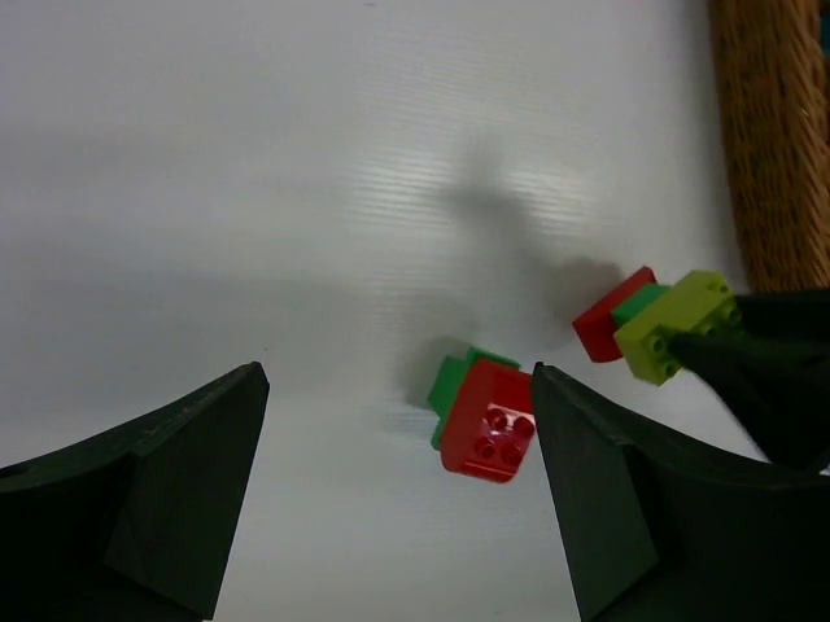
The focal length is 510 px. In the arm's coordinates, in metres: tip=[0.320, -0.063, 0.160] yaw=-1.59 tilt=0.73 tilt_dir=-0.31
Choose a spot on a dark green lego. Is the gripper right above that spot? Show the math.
Dark green lego: pixel (624, 314)
Spot straight below the gripper: (340, 298)
Gap right in the picture ≈ 0.152 m
Gap up in the picture ≈ -0.007 m
Picture right, in the arm's axes = (cos(yaw), sin(yaw)) = (cos(-1.59), sin(-1.59)) = (-0.019, -1.000)
Picture up, in the arm's axes = (-sin(yaw), cos(yaw)) = (1.000, -0.019)
Move = gap right × picture right + gap up × picture up = 0.152 × (-0.019, -1.000) + (-0.007) × (1.000, -0.019) = (-0.010, -0.152) m
Goal = tip + move = (0.320, -0.063) + (-0.010, -0.152) = (0.310, -0.215) m
Distance to move = √((-0.010)² + (-0.152)²) = 0.152 m
Lined up (within 0.02 m)? 0.152 ≥ 0.02, so no
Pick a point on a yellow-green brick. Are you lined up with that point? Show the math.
Yellow-green brick: pixel (698, 305)
Spot straight below the gripper: (340, 298)
Gap right in the picture ≈ 0.169 m
Gap up in the picture ≈ 0.002 m
Picture right, in the arm's axes = (cos(yaw), sin(yaw)) = (cos(-1.59), sin(-1.59)) = (-0.019, -1.000)
Picture up, in the arm's axes = (-sin(yaw), cos(yaw)) = (1.000, -0.019)
Move = gap right × picture right + gap up × picture up = 0.169 × (-0.019, -1.000) + 0.002 × (1.000, -0.019) = (-0.001, -0.169) m
Goal = tip + move = (0.320, -0.063) + (-0.001, -0.169) = (0.319, -0.232) m
Distance to move = √((-0.001)² + (-0.169)²) = 0.169 m
Lined up (within 0.02 m)? 0.169 ≥ 0.02, so no
